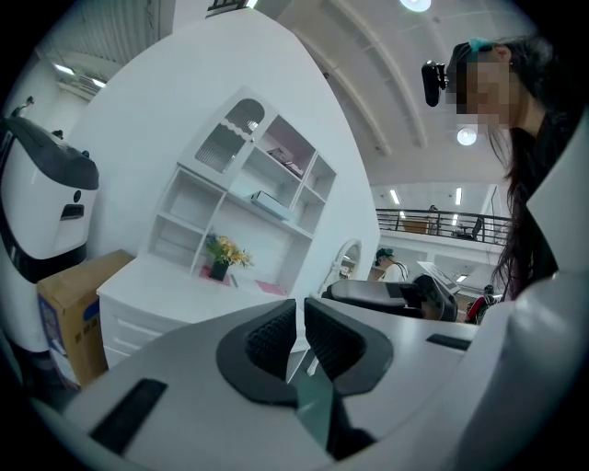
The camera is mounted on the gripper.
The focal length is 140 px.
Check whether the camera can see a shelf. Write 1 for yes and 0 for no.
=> 1
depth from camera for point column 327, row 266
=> 1.63 meters
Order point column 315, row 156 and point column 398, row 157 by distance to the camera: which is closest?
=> point column 315, row 156
